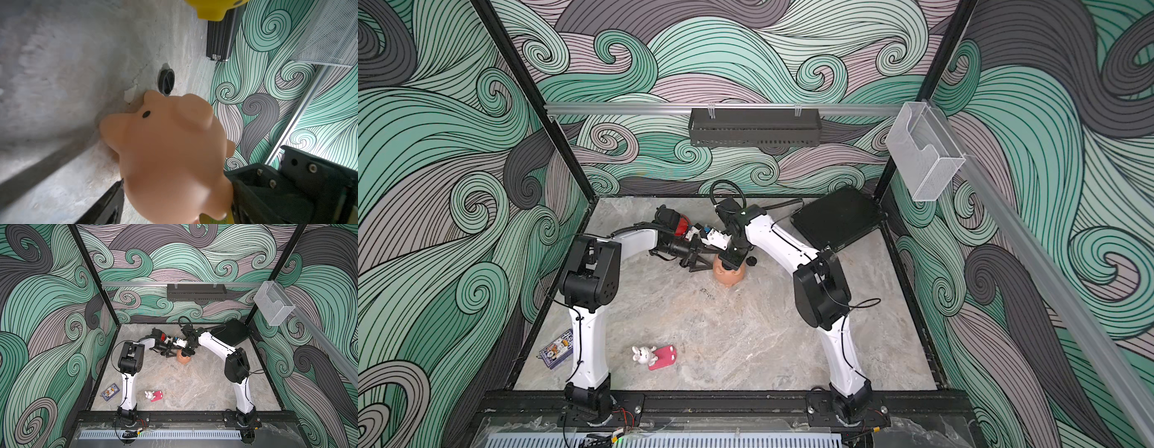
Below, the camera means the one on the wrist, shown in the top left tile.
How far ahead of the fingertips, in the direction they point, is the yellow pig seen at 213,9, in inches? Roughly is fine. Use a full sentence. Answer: For the fingertips to be even with the yellow pig seen at 213,9, the arm must advance 3 inches.
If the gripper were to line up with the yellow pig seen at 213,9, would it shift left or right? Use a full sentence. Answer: To center on the yellow pig seen at 213,9, the arm must translate right.
